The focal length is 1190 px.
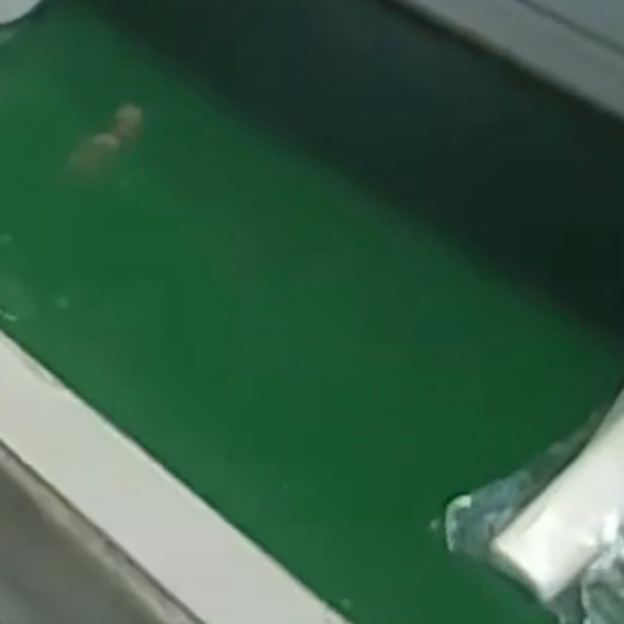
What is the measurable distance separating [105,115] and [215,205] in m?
0.090

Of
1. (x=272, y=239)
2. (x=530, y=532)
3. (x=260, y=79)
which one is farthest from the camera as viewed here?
(x=260, y=79)

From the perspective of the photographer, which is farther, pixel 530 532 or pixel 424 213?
pixel 424 213

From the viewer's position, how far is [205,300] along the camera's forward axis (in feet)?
2.047

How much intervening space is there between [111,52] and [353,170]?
17.0 centimetres

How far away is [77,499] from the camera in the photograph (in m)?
0.524

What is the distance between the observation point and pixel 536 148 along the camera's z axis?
26.23 inches

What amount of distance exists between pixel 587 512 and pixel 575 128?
256 millimetres

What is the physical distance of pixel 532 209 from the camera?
64.9cm

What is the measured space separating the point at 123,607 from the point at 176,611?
0.023 meters

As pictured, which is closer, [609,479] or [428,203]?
[609,479]

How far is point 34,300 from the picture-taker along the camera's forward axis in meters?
0.603

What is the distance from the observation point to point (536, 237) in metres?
0.640

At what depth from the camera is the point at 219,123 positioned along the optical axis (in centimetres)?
69.1

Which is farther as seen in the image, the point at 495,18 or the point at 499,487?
the point at 495,18

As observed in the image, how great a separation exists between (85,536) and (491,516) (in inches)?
6.94

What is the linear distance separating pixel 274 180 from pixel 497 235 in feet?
0.409

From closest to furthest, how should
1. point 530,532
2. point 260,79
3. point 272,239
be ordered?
point 530,532 < point 272,239 < point 260,79

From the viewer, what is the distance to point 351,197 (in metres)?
0.663

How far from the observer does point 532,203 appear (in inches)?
25.60

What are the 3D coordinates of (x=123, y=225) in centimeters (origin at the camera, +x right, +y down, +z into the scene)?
(-10.1, -4.6, 64.2)

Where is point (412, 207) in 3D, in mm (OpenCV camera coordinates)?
(54, -55, 658)

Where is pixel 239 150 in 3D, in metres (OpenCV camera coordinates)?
(-0.041, -0.089, 0.678)
